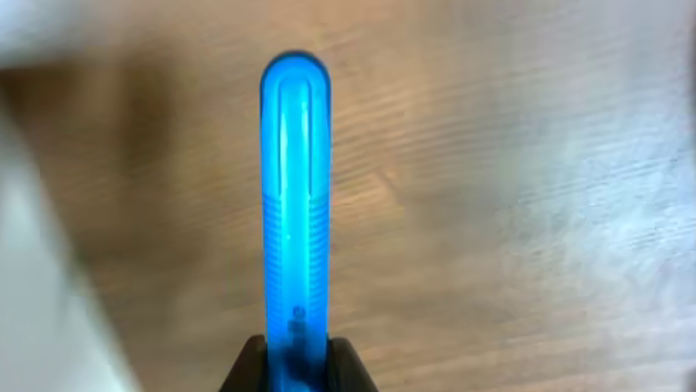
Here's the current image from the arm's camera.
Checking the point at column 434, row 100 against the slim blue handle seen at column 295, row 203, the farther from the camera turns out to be the point at column 434, row 100.
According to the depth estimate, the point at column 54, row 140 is 0.133 meters from the camera.
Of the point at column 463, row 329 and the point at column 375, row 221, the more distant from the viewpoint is the point at column 463, row 329.
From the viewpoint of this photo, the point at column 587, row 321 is 0.179 meters away.
